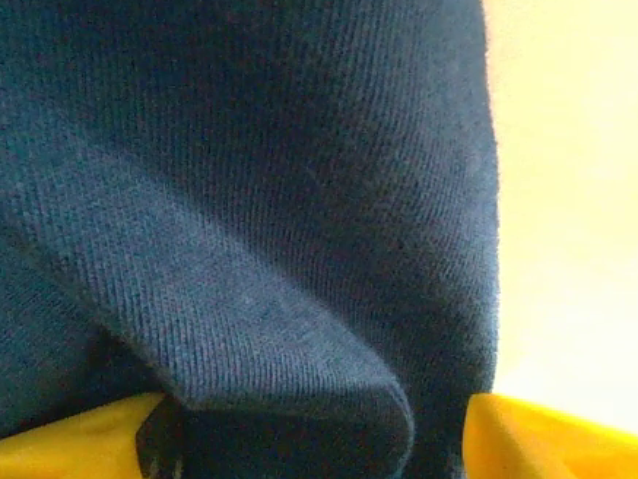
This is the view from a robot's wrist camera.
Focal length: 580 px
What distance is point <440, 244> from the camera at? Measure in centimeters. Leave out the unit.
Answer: 9.4
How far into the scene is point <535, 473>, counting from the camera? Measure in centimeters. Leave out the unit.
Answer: 6.8
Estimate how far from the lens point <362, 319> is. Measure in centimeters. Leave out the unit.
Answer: 9.9
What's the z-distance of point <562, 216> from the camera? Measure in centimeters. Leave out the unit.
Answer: 11.7
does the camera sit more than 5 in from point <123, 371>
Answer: no
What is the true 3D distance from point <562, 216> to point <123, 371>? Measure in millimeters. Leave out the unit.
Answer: 89
